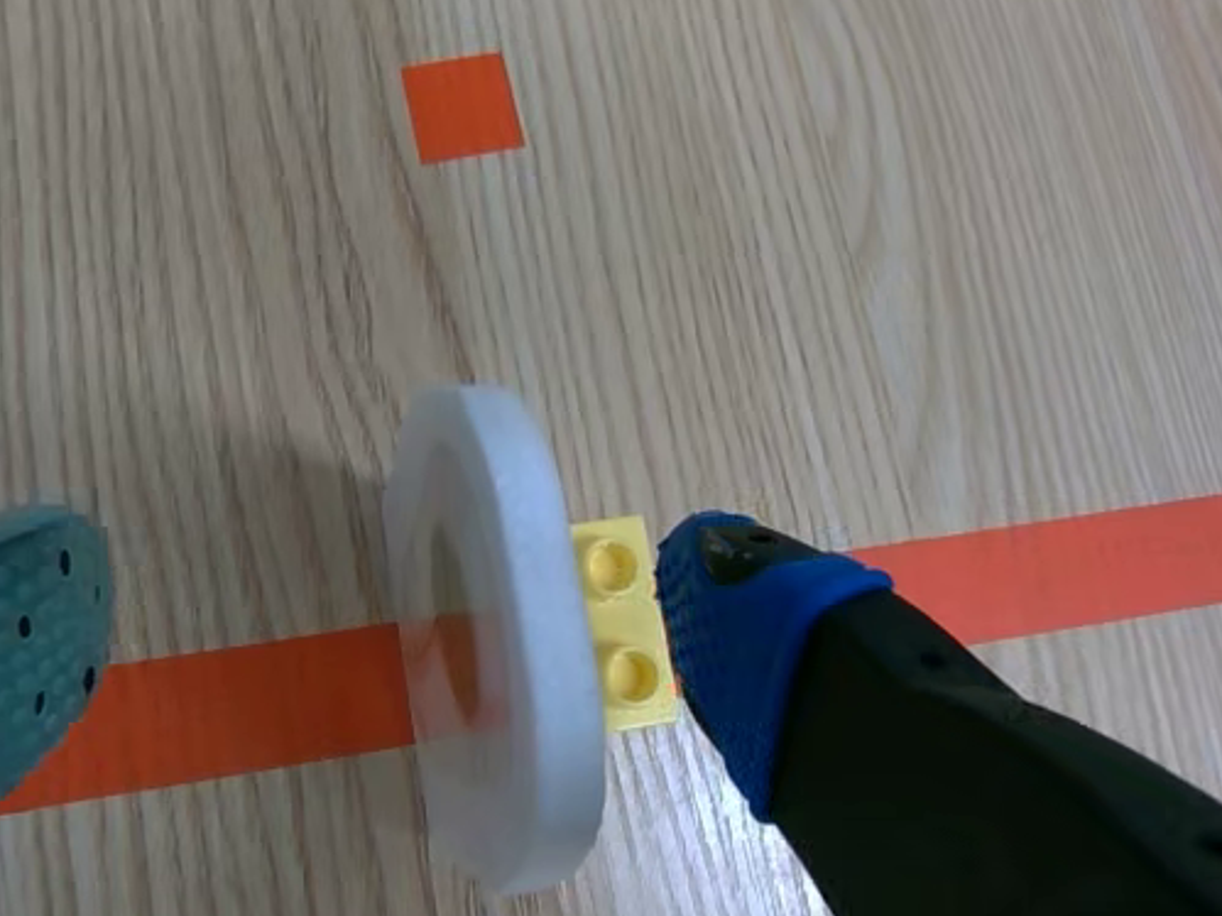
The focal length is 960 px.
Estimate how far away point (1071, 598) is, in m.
0.175
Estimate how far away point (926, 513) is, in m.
0.174
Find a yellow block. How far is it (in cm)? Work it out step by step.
Pixel: (615, 564)
Edges: (608, 521), (644, 726)
Size in the image = sqrt((644 - 608)^2 + (726 - 521)^2) = 208 px
Actual size ≈ 3.1 cm
Depth = focal length * actual size / size in the image = 960 * 3.1 / 208 = 14.3 cm
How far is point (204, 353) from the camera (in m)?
0.163
